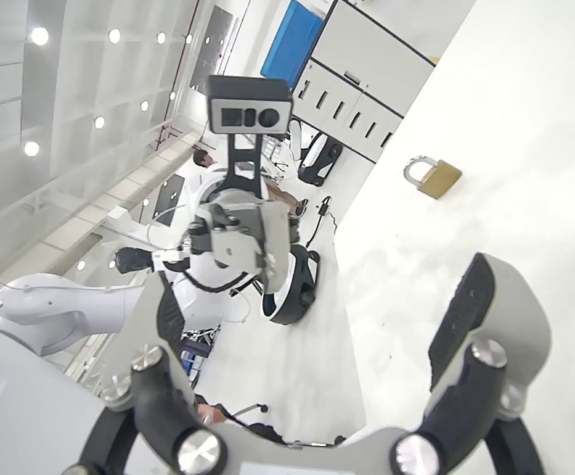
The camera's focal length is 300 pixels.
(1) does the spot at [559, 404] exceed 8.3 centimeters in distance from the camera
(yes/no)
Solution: yes
